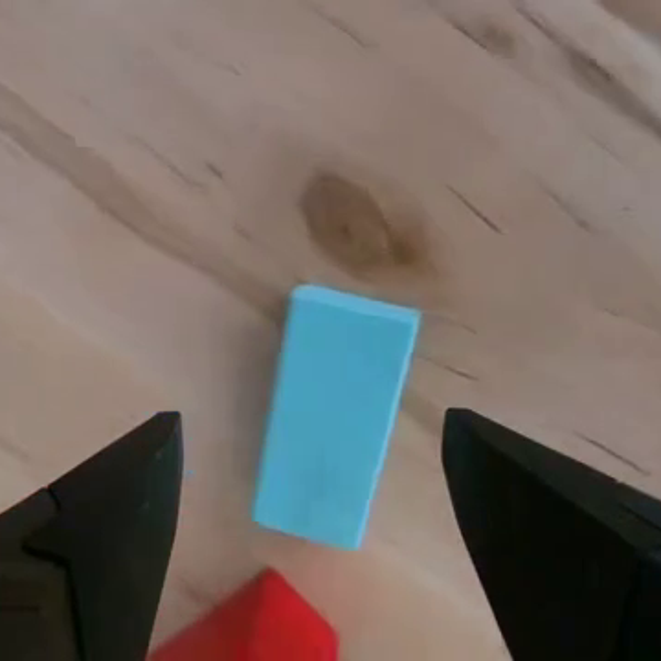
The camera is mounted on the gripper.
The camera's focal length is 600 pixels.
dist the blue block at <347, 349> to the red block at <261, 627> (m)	0.075
